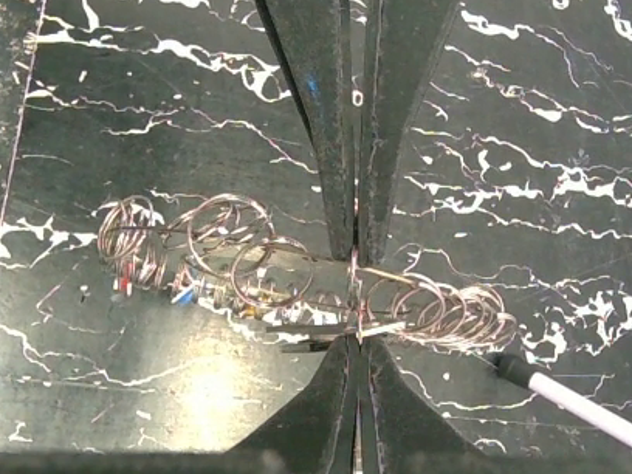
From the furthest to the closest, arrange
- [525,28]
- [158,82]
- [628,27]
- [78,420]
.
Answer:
[628,27]
[525,28]
[158,82]
[78,420]

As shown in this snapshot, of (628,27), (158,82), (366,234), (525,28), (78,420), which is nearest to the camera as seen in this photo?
(366,234)

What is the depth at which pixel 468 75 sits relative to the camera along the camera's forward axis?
1.510ft

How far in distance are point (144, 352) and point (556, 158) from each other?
0.341m

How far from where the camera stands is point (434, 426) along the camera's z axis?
0.087 metres

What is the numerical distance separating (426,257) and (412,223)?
0.026 meters

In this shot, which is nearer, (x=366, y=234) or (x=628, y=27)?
(x=366, y=234)

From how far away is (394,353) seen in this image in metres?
0.410

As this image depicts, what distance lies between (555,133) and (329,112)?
0.407 meters

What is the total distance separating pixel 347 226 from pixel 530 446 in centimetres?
36.6

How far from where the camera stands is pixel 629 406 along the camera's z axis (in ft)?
1.536

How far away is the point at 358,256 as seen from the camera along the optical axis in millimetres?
147

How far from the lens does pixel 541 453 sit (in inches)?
17.16

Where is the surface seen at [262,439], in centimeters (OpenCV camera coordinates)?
(-0.7, 2.8, 8.4)

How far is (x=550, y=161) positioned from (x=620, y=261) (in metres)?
0.104

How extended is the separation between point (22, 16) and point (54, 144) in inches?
3.12

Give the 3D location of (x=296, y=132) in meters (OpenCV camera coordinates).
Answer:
(-0.012, -0.069, 0.410)

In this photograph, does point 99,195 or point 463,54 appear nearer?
point 99,195

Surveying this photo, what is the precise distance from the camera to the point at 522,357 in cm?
44.2

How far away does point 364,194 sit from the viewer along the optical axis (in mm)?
135

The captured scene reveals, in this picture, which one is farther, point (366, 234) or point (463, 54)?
point (463, 54)

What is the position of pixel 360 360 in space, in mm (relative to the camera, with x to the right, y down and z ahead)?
(9, 25, 123)

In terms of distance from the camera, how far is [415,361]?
0.414 m
